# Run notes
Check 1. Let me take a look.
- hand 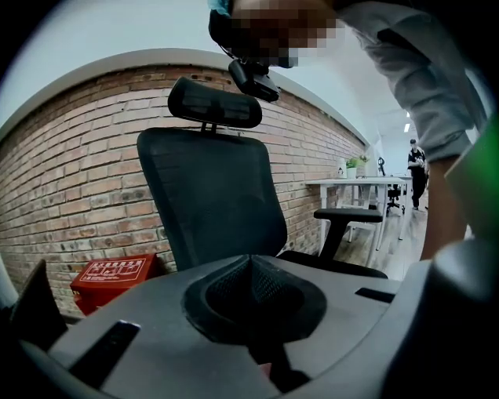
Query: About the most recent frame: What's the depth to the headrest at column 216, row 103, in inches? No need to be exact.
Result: Roughly 16 inches
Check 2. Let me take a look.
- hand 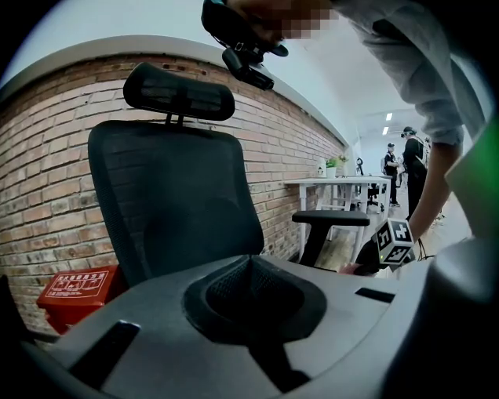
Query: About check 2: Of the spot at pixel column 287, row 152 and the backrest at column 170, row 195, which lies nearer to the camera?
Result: The backrest at column 170, row 195
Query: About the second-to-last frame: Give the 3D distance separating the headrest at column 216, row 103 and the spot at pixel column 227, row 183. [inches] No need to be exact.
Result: Roughly 14 inches
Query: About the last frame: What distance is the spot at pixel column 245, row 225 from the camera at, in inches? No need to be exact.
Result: Roughly 18 inches
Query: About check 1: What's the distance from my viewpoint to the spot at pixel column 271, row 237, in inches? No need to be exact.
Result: Roughly 20 inches
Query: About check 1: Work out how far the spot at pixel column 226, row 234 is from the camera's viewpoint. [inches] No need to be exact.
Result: Roughly 16 inches
